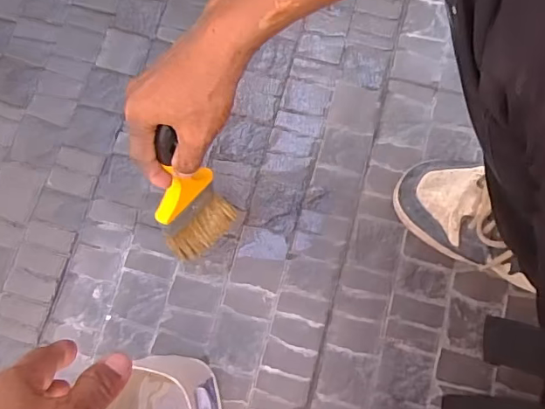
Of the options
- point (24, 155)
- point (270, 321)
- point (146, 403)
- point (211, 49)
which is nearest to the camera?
point (211, 49)

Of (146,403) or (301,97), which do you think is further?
(301,97)

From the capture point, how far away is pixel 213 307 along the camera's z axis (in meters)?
0.57

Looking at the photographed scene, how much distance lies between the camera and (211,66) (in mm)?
348

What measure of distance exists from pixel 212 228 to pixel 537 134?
390mm

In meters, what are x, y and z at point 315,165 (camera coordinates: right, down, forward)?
(0.052, -0.047, 0.604)

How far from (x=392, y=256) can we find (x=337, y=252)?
63mm

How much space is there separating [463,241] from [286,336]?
0.22 metres

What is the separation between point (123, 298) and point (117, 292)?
0.01 meters

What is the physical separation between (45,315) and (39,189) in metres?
0.15

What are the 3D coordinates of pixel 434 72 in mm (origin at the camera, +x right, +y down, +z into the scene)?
(205, -167, 633)

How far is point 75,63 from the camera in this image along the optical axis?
0.65 metres

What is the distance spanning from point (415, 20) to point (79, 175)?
1.549 feet

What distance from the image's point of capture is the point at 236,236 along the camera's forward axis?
0.59 meters

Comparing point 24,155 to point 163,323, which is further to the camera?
point 24,155

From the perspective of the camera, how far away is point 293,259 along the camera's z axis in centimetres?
57.9

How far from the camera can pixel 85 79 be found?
641 mm

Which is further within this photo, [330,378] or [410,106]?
[410,106]

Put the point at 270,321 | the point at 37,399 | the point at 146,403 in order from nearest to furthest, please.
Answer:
the point at 37,399 → the point at 146,403 → the point at 270,321

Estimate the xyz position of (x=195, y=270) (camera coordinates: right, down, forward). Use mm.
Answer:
(-89, 76, 578)

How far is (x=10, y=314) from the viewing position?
0.57 meters

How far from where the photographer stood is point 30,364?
11.49 inches

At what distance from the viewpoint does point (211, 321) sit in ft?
1.85
